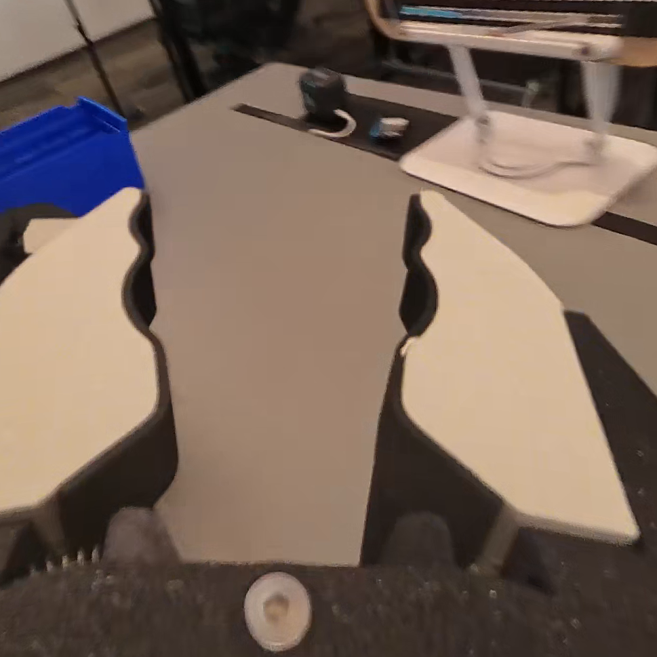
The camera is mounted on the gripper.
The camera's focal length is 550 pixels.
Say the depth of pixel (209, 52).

I'd estimate 327.9 cm.

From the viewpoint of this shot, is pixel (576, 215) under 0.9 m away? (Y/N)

Y

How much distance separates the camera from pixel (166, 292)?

About 56.4 cm from the camera.

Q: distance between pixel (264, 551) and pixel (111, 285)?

Around 30.7 cm, point to point.

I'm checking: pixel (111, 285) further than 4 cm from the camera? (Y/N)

Y

